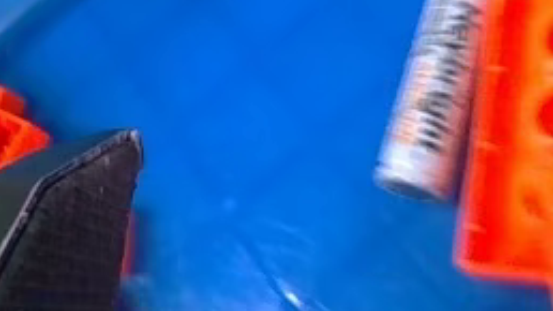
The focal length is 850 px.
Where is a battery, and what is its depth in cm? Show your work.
Pixel: (423, 149)
Endpoints: (404, 74), (473, 87)
Span in pixels = √((473 − 404)² + (87 − 74)²) = 70 px
Physical span ≈ 1.4 cm
Distance from the camera = focal length × physical span / span in pixels = 850 × 1.4 / 70 = 17.0 cm
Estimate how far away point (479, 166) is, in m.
0.16
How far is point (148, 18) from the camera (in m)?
0.21
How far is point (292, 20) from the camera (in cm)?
19.6
